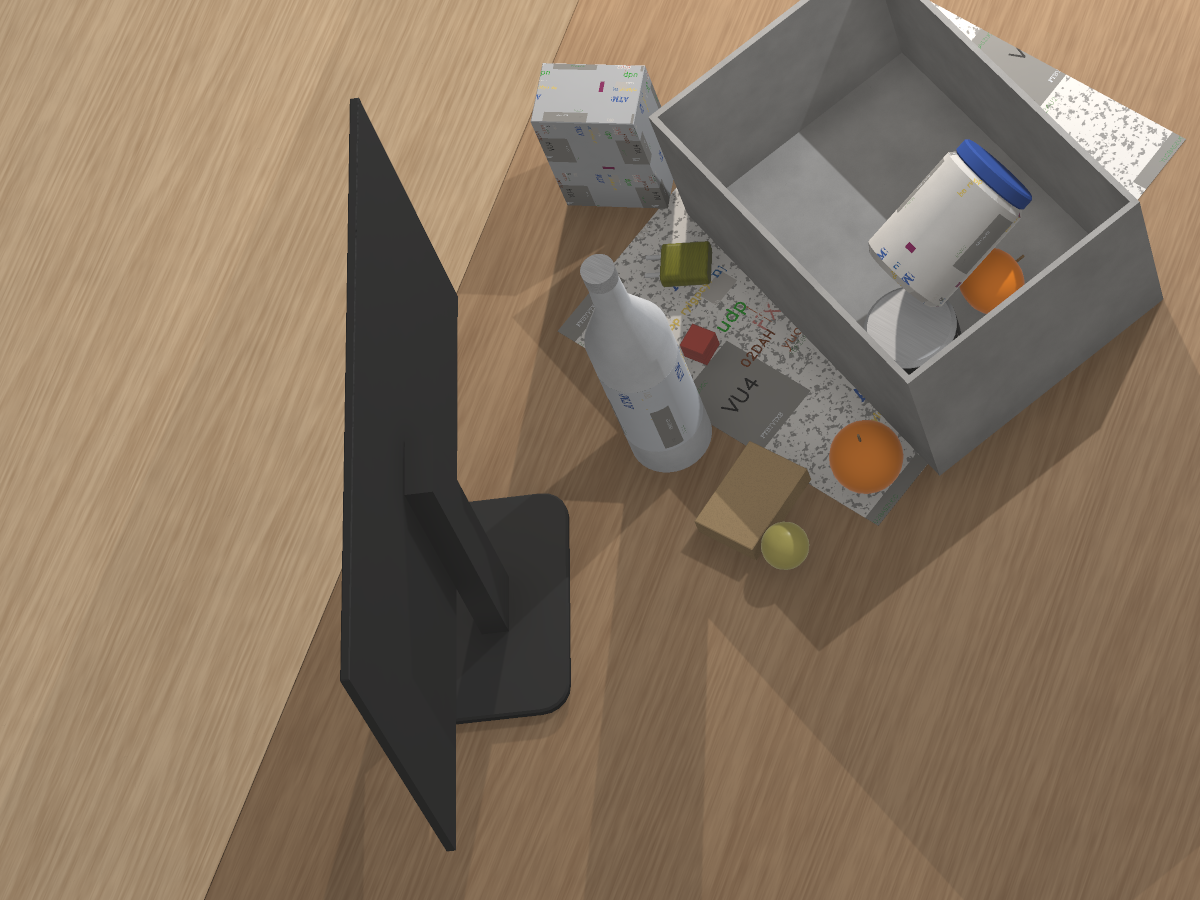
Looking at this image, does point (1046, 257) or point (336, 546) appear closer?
point (1046, 257)

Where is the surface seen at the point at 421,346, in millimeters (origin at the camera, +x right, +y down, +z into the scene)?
(-156, -91, 4197)

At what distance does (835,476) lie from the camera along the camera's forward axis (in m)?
4.261

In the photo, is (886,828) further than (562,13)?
No

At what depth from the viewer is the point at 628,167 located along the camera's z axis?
4416 mm

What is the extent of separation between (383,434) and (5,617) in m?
1.440

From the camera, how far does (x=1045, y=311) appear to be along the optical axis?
13.751ft

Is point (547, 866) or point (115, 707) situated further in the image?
point (115, 707)

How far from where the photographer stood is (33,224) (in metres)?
5.608

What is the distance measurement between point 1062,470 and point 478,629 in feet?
1.769

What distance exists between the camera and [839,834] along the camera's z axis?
4.131 meters

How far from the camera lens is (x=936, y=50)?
4381mm

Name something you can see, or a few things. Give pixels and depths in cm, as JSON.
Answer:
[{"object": "box", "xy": [601, 135], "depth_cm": 437.2}, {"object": "ball", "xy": [785, 545], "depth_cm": 423.0}]

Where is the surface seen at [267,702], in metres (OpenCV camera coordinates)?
(-0.363, 0.275, 5.234)

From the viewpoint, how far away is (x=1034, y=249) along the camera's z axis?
435.9 cm

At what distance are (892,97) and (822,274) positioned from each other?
19.6 centimetres

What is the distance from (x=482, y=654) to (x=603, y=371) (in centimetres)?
28.8

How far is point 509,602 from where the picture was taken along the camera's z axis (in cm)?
430.0
